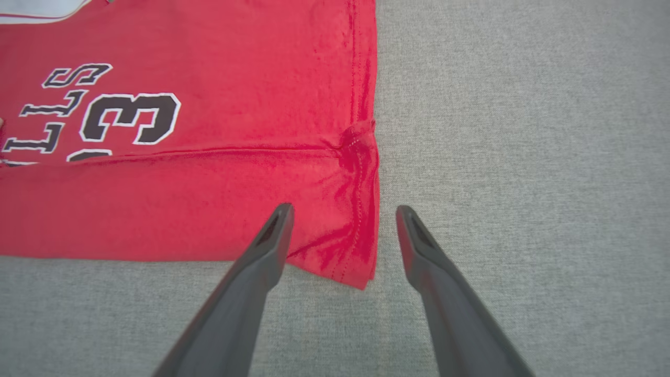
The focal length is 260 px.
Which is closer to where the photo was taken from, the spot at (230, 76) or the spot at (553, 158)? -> The spot at (553, 158).
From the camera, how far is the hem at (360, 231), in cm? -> About 14.0 centimetres.
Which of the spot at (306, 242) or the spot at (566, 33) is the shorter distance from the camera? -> The spot at (306, 242).
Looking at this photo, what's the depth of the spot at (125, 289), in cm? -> About 14.8 centimetres.
